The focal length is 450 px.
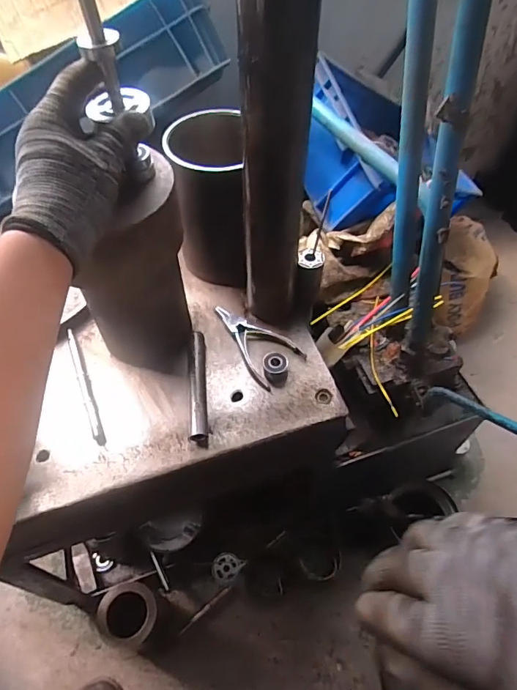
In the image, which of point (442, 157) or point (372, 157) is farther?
point (372, 157)

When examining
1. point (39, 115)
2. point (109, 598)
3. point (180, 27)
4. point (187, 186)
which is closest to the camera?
point (39, 115)

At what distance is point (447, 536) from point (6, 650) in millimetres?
838

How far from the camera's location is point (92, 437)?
1.661ft

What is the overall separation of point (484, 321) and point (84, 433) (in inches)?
41.02

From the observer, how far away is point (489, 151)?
1.39 metres

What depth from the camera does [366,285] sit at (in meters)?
0.77

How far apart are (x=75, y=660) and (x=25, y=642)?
9.8cm

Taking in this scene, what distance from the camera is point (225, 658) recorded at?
0.75 m

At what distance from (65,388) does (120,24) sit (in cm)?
46.5

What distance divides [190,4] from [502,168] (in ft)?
3.81

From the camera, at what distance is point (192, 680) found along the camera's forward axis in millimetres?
735

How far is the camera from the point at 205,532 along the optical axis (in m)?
0.83

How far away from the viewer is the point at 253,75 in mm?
370

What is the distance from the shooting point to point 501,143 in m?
1.37

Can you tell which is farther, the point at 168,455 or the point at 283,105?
the point at 168,455

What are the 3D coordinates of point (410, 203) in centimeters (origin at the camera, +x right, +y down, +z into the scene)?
(18.4, -17.0, 54.6)

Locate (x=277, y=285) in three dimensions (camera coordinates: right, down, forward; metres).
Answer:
(0.024, -0.075, 0.570)

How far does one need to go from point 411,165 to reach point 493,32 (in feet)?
2.83

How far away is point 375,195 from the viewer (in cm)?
73.8

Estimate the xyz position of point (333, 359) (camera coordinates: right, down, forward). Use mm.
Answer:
(112, 21, 676)

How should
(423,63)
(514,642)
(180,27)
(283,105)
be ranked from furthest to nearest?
(180,27), (423,63), (283,105), (514,642)
